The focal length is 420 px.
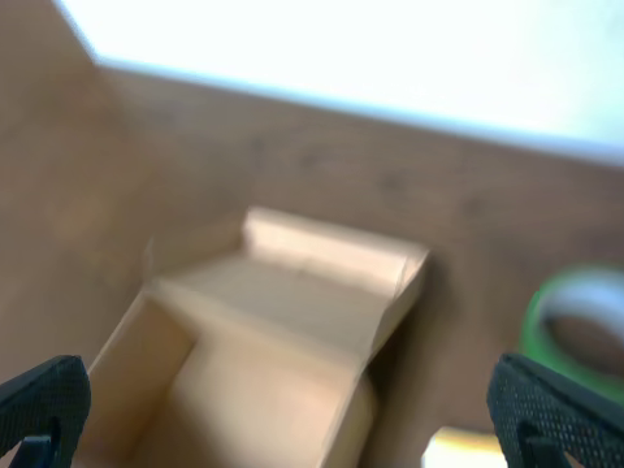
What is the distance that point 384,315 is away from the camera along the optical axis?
365mm

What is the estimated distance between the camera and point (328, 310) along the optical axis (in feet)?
1.18

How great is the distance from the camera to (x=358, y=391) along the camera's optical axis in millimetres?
288

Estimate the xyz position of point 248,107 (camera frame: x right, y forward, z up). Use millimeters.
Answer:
(-96, 630, 191)

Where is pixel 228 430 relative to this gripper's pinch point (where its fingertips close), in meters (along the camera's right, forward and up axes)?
(-0.067, 0.267, -0.137)

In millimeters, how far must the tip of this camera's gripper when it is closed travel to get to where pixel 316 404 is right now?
287

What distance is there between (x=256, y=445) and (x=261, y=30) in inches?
18.98

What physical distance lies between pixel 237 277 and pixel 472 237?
0.23m

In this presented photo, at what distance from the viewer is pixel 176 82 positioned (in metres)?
0.73

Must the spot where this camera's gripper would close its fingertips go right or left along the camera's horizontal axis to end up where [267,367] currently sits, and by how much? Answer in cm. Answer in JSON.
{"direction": "left", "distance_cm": 3.6}

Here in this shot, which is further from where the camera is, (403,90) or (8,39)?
(8,39)

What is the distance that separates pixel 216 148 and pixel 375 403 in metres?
0.40

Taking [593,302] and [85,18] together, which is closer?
[593,302]

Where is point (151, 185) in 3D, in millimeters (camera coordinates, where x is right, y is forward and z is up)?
(-227, 582, 69)

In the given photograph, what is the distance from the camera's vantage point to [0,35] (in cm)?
72.2

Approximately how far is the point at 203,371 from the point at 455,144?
14.45 inches

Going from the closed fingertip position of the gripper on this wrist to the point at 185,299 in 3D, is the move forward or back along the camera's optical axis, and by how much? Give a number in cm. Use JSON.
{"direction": "forward", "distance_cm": 24.3}

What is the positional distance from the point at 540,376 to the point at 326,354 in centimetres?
22.0

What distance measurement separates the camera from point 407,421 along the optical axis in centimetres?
33.6

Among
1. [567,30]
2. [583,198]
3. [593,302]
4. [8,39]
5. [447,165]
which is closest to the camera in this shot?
[593,302]

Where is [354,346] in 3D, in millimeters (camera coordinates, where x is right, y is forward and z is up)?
(30, 307, -81)

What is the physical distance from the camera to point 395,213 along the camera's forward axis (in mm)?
455

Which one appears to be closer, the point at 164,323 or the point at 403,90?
the point at 164,323

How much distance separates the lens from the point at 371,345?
0.31 meters

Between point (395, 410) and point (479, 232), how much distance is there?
0.617 feet

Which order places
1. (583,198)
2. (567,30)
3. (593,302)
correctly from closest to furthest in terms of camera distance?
(593,302), (567,30), (583,198)

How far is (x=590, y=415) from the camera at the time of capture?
0.220 feet
